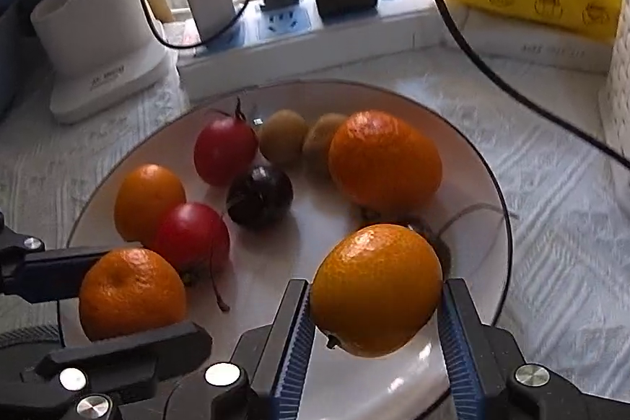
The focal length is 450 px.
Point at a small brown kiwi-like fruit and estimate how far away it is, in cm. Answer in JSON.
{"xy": [282, 134], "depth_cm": 19.7}
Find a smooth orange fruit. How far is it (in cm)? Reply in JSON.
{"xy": [374, 290], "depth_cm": 10.4}
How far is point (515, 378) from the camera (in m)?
0.077
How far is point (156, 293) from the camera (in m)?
0.121
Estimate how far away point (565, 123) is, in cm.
17.5
